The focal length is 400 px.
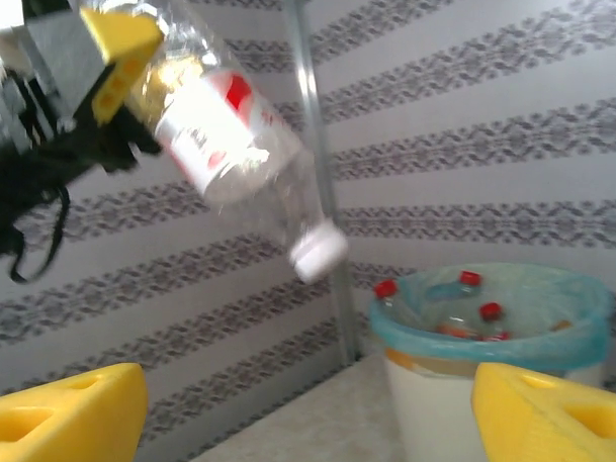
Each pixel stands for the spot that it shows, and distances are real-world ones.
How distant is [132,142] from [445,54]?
58.1 cm

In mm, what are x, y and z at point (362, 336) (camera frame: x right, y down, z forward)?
(141, 271, 1026)

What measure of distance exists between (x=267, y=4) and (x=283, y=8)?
43 millimetres

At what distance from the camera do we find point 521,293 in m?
0.58

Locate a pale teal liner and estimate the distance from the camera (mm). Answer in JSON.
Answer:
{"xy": [416, 334], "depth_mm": 420}

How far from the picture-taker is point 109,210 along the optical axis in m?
0.70

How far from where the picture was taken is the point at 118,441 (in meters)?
0.08

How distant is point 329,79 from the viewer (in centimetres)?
89.8

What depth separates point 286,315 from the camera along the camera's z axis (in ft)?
3.07

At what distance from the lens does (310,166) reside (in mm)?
218

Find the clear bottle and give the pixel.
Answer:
(227, 127)

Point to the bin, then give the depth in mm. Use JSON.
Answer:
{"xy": [459, 410], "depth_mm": 410}

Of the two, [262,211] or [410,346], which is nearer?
[262,211]

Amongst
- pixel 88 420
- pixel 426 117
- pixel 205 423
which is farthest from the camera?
pixel 205 423

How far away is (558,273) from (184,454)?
29.56 inches

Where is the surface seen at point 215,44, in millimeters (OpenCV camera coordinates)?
(-53, -106, 226)

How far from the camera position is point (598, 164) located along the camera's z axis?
21.34 inches

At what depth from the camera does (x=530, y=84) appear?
584 millimetres

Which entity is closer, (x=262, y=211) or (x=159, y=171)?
(x=262, y=211)

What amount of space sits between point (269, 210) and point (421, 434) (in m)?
0.39
